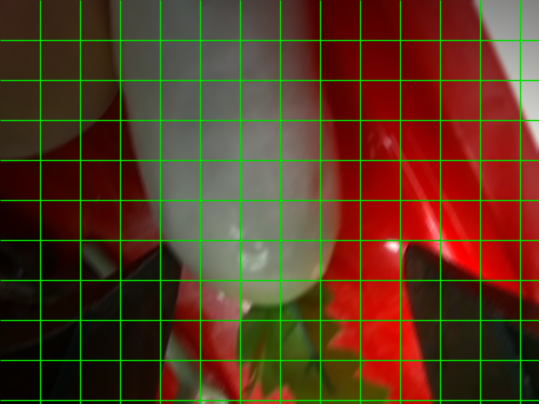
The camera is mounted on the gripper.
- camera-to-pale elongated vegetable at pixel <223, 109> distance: 10.7 centimetres
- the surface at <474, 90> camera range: 14.9 centimetres
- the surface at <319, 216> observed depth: 12.3 centimetres
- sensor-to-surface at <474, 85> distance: 14.9 centimetres
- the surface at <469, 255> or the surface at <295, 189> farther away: the surface at <469, 255>
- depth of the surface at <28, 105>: 11.4 centimetres
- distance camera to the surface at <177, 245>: 12.7 centimetres
